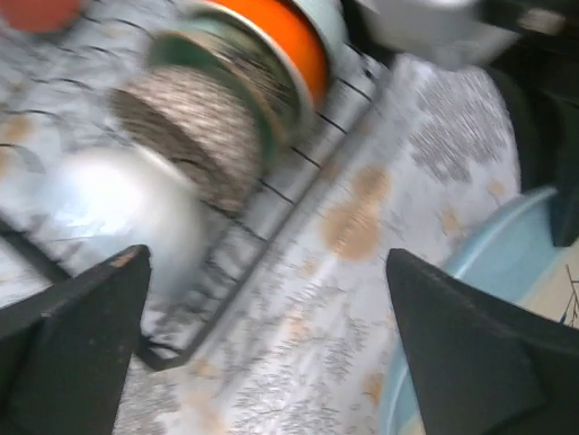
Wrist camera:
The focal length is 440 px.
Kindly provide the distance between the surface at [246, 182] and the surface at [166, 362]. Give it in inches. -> 6.0 inches.
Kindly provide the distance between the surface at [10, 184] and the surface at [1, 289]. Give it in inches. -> 3.5 inches.
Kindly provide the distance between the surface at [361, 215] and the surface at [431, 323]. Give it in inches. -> 9.5 inches.
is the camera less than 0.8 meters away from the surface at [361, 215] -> Yep.
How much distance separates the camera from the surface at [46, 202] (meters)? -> 0.229 meters.
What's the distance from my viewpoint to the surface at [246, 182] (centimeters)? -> 27.4 centimeters.
